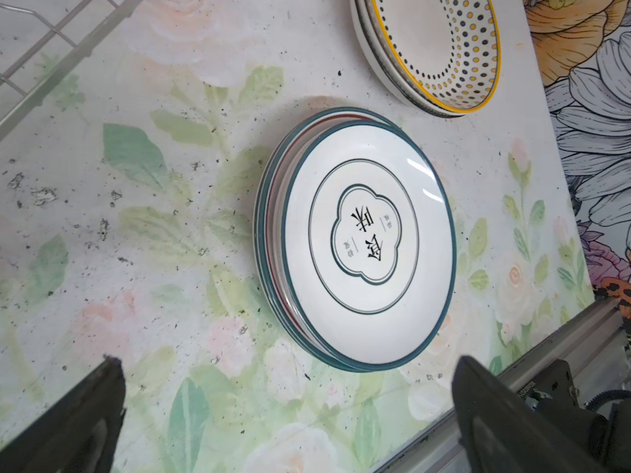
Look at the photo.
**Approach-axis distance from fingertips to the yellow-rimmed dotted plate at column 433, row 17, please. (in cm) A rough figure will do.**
35

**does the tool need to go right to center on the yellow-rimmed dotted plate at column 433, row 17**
yes

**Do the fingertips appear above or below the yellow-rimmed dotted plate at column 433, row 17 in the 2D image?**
below

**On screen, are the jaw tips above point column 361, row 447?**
yes

